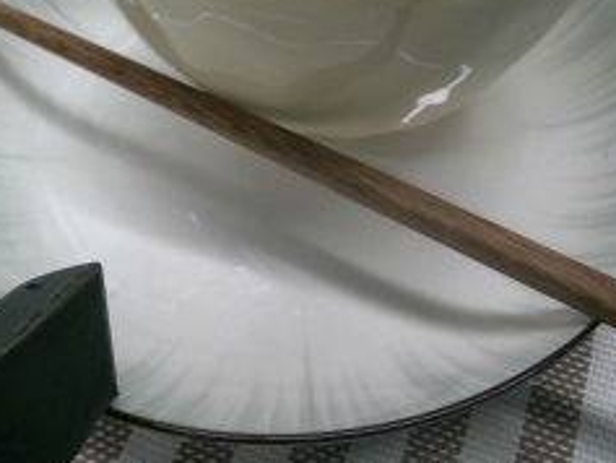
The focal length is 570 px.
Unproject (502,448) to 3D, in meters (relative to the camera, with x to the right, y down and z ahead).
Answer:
(0.042, 0.046, 0.118)

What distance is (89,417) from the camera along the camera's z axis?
0.079m

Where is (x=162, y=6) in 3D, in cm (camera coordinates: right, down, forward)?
(-2.4, -3.8, 9.7)

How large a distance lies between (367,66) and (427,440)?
7.8cm

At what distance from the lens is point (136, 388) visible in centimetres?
10.3

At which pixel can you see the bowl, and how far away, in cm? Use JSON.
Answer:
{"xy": [336, 29], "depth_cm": 8.9}

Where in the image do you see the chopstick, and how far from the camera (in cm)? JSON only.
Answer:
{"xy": [297, 154], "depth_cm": 11.1}

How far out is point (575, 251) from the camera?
0.122 metres

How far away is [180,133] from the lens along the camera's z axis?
154 mm

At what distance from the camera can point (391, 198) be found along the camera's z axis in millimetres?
96

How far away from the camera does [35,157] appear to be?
0.482ft

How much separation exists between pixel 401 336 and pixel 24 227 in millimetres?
90

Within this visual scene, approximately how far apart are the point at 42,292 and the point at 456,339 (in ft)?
0.258

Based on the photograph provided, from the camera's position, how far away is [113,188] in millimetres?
145

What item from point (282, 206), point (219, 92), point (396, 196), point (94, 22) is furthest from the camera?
point (94, 22)

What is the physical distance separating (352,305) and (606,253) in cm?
5.5

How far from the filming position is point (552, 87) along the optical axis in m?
0.151

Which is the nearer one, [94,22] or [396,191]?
[396,191]

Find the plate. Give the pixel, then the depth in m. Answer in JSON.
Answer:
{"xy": [170, 282], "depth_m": 0.132}

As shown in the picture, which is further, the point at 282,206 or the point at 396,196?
the point at 282,206
